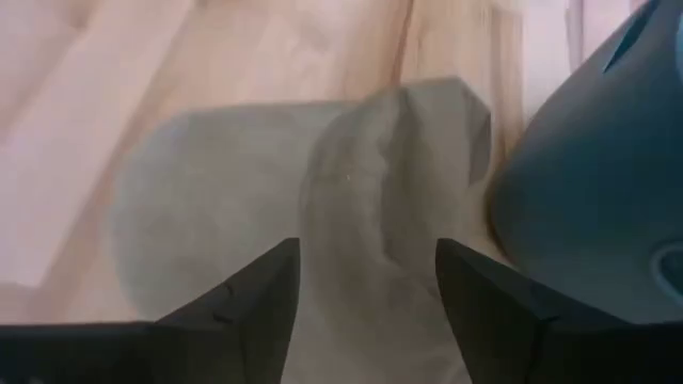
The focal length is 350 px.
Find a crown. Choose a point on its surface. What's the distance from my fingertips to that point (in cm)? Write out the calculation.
Where the fingertips would meet: at (373, 253), depth ≈ 10.9 cm
Crown: at (358, 203), depth ≈ 12.2 cm
Forward = object depth - fingertip depth = 12.2 - 10.9 = 1.3 cm
Right of the fingertips ≈ -0.4 cm
Down from the fingertips ≈ -1.5 cm
Total distance = √(forward² + right² + down²) = √(1.3² + (-0.4)² + (-1.5)²) = 2.0 cm
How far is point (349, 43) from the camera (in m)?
0.235
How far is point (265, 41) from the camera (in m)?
0.220
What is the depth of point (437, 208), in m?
0.130
